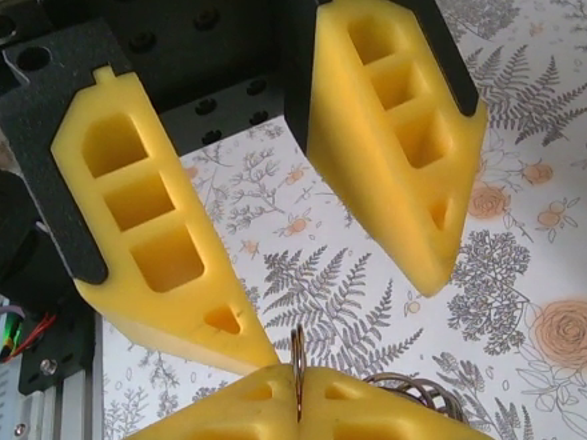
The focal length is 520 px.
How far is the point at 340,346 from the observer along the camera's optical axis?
0.34m

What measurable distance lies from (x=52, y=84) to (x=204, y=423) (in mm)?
67

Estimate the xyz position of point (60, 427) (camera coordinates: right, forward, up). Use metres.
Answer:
(-0.182, 0.410, -0.161)

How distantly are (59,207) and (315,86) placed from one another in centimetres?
6.6

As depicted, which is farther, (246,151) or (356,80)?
(246,151)

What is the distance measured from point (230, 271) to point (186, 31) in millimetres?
62

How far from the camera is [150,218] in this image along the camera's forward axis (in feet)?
0.34

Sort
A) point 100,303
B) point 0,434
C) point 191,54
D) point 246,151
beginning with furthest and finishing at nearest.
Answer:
point 246,151
point 0,434
point 191,54
point 100,303

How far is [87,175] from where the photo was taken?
93mm

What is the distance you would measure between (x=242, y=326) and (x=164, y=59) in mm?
71

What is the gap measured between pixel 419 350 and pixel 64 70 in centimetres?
27.2

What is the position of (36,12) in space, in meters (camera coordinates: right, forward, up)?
(-0.054, 0.107, 0.044)

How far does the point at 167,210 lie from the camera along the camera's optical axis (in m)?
0.10

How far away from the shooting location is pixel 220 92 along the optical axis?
14.5 cm

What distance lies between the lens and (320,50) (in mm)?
115

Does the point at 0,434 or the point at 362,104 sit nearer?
the point at 362,104

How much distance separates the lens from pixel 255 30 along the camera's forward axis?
0.436 feet

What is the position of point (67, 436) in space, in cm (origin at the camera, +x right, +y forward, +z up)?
(-17.1, 39.8, -16.3)

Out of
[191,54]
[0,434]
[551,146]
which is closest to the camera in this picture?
[191,54]

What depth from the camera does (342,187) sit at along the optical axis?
0.14m

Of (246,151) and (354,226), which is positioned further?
(246,151)

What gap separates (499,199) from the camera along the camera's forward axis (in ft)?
1.17

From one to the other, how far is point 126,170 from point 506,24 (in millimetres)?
461
